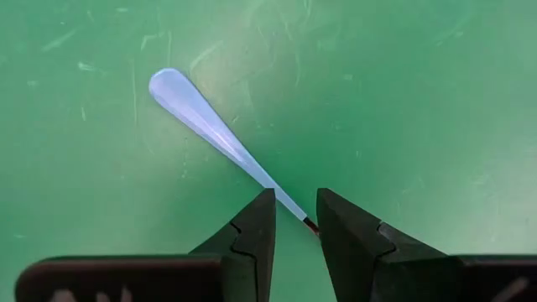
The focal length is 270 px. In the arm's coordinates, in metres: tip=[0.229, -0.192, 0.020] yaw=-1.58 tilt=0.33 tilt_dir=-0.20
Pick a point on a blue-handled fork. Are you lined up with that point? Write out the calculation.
Blue-handled fork: pixel (220, 135)
Going straight down, the gripper lands at: (288, 192)
Offset right in the picture ≈ -0.033 m
Offset up in the picture ≈ 0.028 m
Picture right, in the arm's axes = (cos(yaw), sin(yaw)) = (cos(-1.58), sin(-1.58)) = (-0.009, -1.000)
Picture up, in the arm's axes = (-sin(yaw), cos(yaw)) = (1.000, -0.009)
Move = offset right × picture right + offset up × picture up = -0.033 × (-0.009, -1.000) + 0.028 × (1.000, -0.009) = (0.028, 0.033) m
New position = tip + move = (0.229, -0.192) + (0.028, 0.033) = (0.257, -0.159) m
Distance to move = √(0.028² + 0.033²) = 0.043 m
Lined up (within 0.02 m)? 0.043 ≥ 0.02, so no
